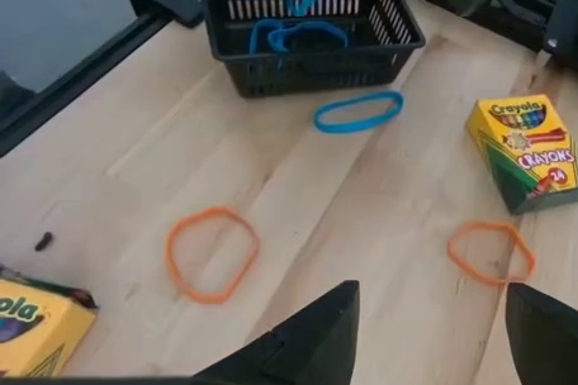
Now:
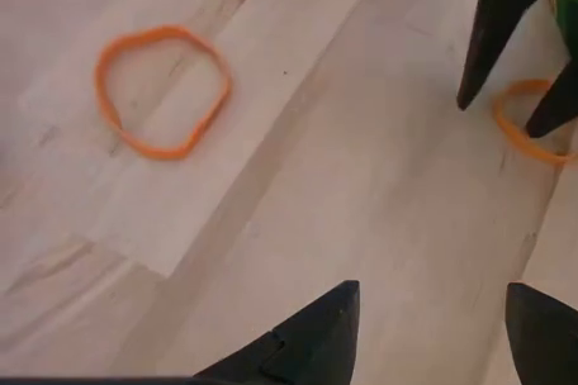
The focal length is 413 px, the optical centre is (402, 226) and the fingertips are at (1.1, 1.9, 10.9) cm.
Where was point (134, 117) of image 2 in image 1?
[191, 273]
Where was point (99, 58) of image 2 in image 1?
[168, 234]
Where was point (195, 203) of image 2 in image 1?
[233, 334]
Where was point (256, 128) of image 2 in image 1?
[276, 275]
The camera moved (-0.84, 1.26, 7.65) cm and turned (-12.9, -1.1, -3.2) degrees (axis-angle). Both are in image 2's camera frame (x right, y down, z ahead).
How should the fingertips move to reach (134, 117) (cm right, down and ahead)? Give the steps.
In image 1: (191, 273)
Lens distortion: small
Corrected for the turn = (191, 273) rotated by (12.9, 1.1, 3.2) degrees = (201, 168)
Shift in x = 201 - 134 = 67 px
Pixels from centre = 201 - 402 = -201 px
Depth = (focal length × move right - pixels from centre × move ahead) / shift = (413 × (-0.84) - (-201) × 7.65) / 67 = (-346.92 - (-1537.65)) / 67 = 1190.73 / 67 = 17.8 cm
Right of the camera = (x - centre x) × depth / focal length = (134 - 402) × 17.8 / 413 = -11.6 cm
Down from the camera = (y - centre y) × depth / focal length = (117 - 226) × 17.8 / 413 = -4.7 cm
Offset = (right, down, depth) - fingertips = (-11.6, -4.7, 17.8) - (1.1, 1.9, 10.9) = (-12.7, -6.6, 6.9) cm
If I closed now, would that point be between the fingertips? no
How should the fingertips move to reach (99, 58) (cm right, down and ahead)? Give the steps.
In image 1: (168, 234)
Lens distortion: small
Corrected for the turn = (168, 234) rotated by (12.9, 1.1, 3.2) degrees = (175, 127)
Shift in x = 175 - 99 = 76 px
Pixels from centre = 175 - 402 = -227 px
Depth = (focal length × move right - pixels from centre × move ahead) / shift = (413 × (-0.84) - (-227) × 7.65) / 76 = (-346.92 - (-1736.55)) / 76 = 1389.63 / 76 = 18.3 cm
Right of the camera ≈ -13.6 cm
Down from the camera ≈ -7.5 cm
Offset = (right, down, depth) - fingertips = (-13.6, -7.5, 18.3) - (1.1, 1.9, 10.9) = (-14.7, -9.4, 7.4) cm
If I closed now, would that point be between the fingertips? no
